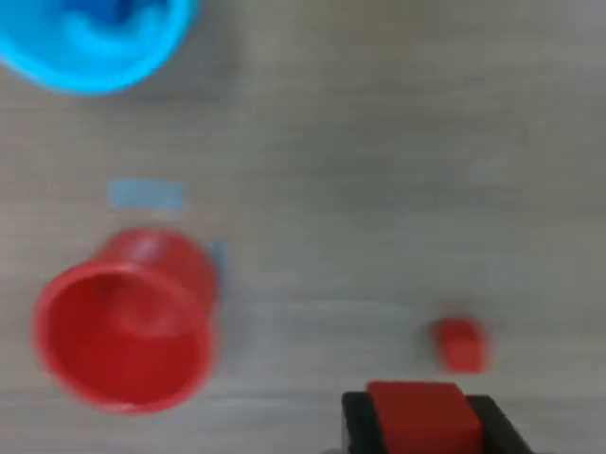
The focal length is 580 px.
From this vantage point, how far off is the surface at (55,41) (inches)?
11.5
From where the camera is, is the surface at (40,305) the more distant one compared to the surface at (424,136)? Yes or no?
no
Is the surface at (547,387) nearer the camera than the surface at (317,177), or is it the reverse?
surface at (317,177)
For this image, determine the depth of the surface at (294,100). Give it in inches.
12.9
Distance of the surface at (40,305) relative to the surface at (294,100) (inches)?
6.8
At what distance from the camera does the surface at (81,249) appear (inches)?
14.4
